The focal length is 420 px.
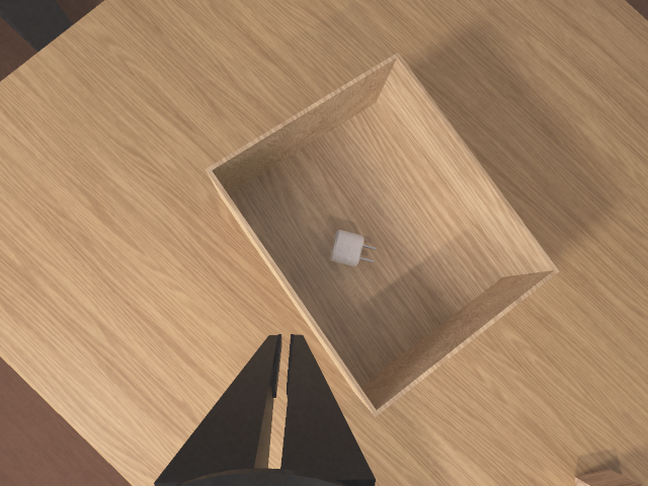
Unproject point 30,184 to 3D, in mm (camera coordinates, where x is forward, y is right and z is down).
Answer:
(398, -278, -55)

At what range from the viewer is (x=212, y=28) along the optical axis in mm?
441

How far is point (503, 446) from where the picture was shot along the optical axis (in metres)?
0.41

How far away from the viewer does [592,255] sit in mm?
447

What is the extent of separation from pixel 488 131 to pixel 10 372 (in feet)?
4.58

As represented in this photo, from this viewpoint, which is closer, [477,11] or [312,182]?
[312,182]

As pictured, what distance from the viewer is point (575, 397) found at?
422mm

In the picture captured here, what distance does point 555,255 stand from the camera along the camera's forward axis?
443 mm

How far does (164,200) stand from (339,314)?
20.4 centimetres

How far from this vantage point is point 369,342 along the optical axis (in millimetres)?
406

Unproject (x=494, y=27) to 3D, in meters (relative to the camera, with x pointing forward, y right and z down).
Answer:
(0.477, 0.196, -0.246)

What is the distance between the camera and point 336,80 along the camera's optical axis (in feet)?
1.47

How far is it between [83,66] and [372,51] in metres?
0.30

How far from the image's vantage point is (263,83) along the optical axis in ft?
1.44

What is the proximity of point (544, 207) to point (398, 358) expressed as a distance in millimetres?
230

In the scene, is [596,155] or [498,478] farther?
[596,155]
